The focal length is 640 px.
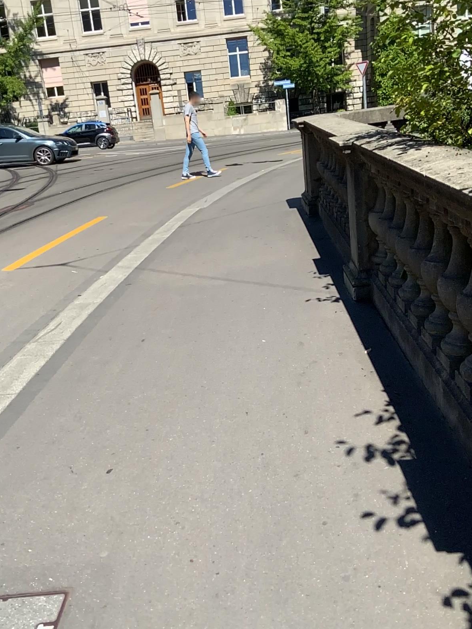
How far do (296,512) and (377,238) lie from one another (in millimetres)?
2269

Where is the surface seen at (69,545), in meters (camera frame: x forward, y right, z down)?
(2.24, -0.58, 0.81)

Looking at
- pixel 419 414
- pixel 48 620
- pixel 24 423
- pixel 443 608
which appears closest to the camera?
pixel 443 608

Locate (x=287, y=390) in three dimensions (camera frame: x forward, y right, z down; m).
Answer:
(3.18, 0.26, 0.38)

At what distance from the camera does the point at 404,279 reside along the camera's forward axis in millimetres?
3577

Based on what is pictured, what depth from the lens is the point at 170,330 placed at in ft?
13.8

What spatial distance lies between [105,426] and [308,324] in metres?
1.53

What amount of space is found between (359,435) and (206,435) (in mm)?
665

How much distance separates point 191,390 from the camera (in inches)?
130

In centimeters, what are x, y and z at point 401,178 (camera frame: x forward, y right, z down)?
(319, 83, -69)

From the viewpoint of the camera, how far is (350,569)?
1.96 metres

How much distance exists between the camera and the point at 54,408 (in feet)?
10.8

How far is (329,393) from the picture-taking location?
122 inches

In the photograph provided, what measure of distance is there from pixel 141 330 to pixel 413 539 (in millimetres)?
2627

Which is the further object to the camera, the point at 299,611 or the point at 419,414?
the point at 419,414

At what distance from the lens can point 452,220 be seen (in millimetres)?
2308

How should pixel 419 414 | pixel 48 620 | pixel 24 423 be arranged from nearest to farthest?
pixel 48 620 < pixel 419 414 < pixel 24 423

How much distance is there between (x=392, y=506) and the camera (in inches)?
87.1

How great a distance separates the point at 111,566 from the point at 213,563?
0.34 meters

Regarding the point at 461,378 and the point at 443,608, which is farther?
the point at 461,378

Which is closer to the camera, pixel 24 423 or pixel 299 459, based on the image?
pixel 299 459

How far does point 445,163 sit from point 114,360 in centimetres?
229

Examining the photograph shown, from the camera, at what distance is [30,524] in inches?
93.8
